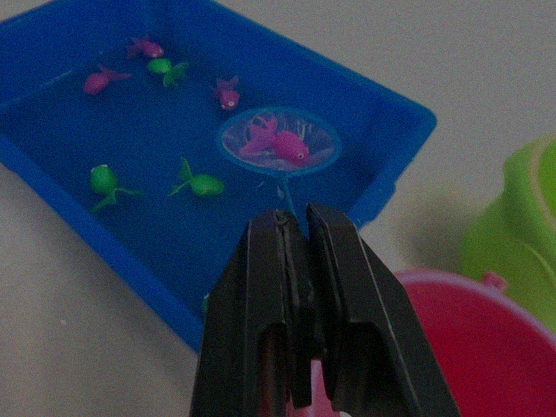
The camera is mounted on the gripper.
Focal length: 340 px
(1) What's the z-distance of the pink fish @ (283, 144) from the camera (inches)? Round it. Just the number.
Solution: 9
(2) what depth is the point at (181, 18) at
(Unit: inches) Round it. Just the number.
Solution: 12
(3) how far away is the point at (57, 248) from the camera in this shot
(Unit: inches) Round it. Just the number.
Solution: 10
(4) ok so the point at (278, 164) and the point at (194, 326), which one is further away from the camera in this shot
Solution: point at (278, 164)
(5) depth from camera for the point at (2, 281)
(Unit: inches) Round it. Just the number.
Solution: 9
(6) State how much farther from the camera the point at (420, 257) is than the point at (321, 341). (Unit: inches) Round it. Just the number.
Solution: 7
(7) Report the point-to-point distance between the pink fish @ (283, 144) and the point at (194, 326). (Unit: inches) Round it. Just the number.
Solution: 5
